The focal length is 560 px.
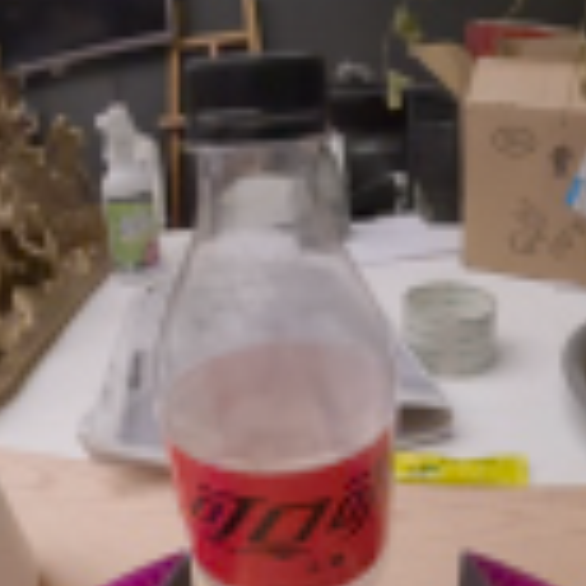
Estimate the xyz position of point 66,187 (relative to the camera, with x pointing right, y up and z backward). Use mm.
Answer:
(-333, 161, -765)

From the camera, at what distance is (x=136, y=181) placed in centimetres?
68.6

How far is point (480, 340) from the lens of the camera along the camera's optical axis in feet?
1.463

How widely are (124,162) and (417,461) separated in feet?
1.729

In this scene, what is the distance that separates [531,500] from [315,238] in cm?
27.5

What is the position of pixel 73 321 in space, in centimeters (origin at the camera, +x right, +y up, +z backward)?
(-26.7, -3.0, -63.8)

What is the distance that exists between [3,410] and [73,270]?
0.855 ft

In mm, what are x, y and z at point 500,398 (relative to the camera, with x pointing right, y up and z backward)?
(166, -82, -420)

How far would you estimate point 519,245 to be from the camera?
641 millimetres

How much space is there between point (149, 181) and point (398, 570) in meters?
0.580

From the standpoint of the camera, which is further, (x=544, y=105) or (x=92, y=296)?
(x=92, y=296)

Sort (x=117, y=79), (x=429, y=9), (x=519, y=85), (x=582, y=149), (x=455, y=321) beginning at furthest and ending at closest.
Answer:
(x=117, y=79), (x=429, y=9), (x=519, y=85), (x=582, y=149), (x=455, y=321)

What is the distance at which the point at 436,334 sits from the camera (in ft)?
1.453

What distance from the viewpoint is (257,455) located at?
113 mm

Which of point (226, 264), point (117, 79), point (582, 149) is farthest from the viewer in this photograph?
point (117, 79)

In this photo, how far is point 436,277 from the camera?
673 mm

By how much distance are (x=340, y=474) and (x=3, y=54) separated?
276.9cm

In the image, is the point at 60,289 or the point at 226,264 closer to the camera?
the point at 226,264

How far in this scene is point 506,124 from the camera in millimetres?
599

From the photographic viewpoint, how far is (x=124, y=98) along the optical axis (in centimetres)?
232.3

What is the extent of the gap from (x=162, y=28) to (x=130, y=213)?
69.98 inches

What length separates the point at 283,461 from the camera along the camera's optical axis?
113 millimetres

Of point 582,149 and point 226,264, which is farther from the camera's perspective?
point 582,149
